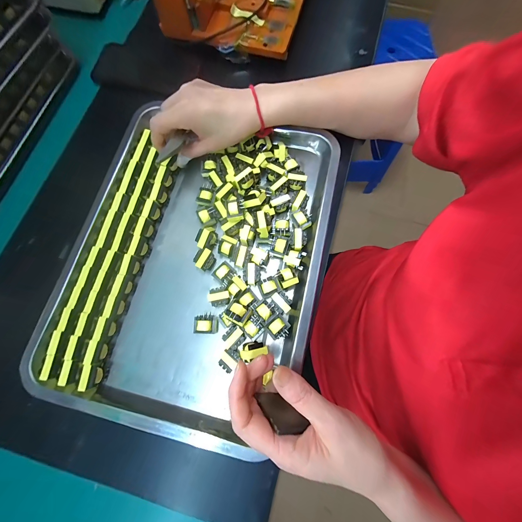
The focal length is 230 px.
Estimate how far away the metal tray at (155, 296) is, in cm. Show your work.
Endpoints: (287, 129), (193, 446)
Real size ~ 40.0 cm
Size in pixels = sqrt((287 - 193)**2 + (446 - 129)**2) = 331 px
Distance from the camera = focal length * real size / size in pixels = 230 * 40.0 / 331 = 27.8 cm
